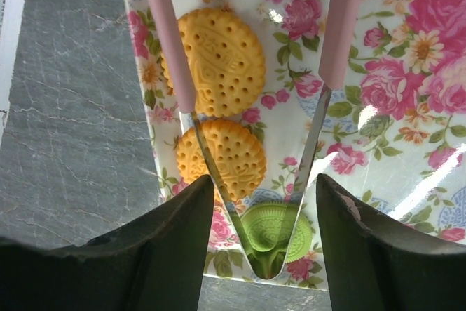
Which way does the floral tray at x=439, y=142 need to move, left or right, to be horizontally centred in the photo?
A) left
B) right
A)
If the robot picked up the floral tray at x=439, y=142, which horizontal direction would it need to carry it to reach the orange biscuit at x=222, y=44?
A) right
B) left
B)
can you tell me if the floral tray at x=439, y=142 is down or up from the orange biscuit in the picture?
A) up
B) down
B)
